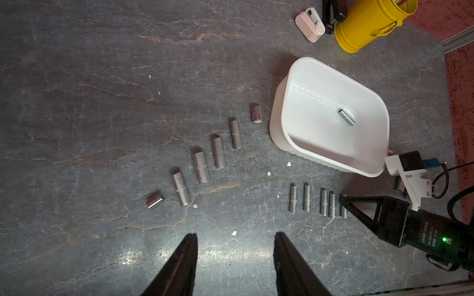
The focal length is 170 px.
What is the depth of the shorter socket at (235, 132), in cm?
28.7
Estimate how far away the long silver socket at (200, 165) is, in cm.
25.2
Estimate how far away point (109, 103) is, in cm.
25.0
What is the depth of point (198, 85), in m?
0.29
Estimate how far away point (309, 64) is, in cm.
29.7
